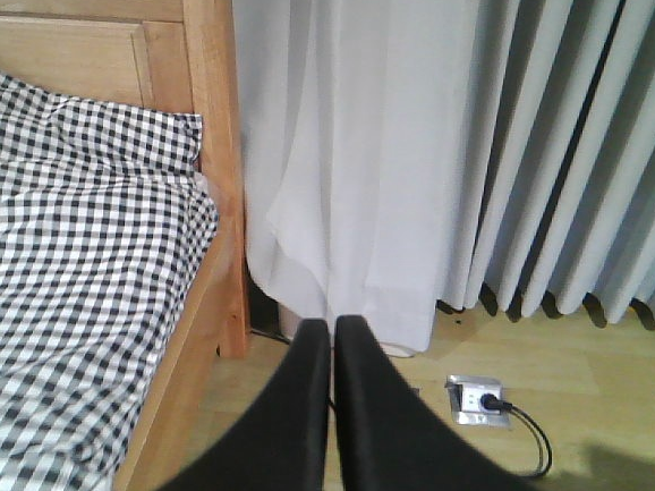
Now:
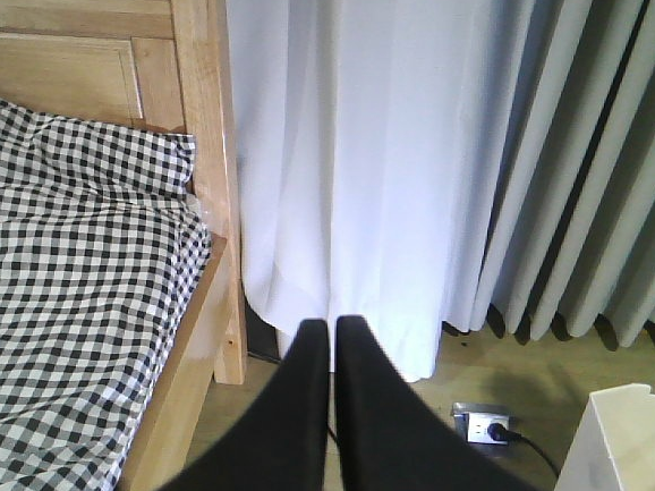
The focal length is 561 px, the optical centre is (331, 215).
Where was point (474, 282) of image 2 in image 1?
[467, 261]
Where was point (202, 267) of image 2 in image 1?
[209, 239]
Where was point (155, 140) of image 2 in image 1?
[165, 119]
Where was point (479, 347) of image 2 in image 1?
[473, 324]
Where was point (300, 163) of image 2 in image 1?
[301, 144]
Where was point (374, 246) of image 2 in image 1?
[372, 223]
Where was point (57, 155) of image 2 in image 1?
[72, 133]
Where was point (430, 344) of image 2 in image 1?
[425, 321]
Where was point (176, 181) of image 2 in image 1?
[184, 159]
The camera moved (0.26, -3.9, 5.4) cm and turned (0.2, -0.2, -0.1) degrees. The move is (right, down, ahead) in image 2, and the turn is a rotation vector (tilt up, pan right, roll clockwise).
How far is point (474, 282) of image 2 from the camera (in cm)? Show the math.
Same point in image 1: (467, 261)
Lens distortion: small
With the camera's turn undone = (467, 261) rotated by (-0.2, 0.2, 0.1) degrees = (469, 263)
Parallax in y = 263 − 282 = -19 px
Pixels from centre = 263 − 215 = 48 px
Depth = (focal length × move down − pixels from centre × move ahead) ÷ parallax = (561 × (-3.9) − 48 × 5.4) ÷ (-19) = (-2187.9 − 259.2) ÷ (-19) = -2447.1 ÷ (-19) = 128.8 cm
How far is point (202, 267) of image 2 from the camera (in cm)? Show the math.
Same point in image 1: (209, 239)
Lens distortion: small
With the camera's turn undone = (209, 239) rotated by (-0.2, 0.2, 0.1) degrees = (211, 241)
Parallax in y = 241 − 267 = -26 px
Pixels from centre = 241 − 215 = 26 px
Depth = (focal length × move down − pixels from centre × move ahead) ÷ parallax = (561 × (-3.9) − 26 × 5.4) ÷ (-26) = (-2187.9 − 140.4) ÷ (-26) = -2328.3 ÷ (-26) = 89.6 cm
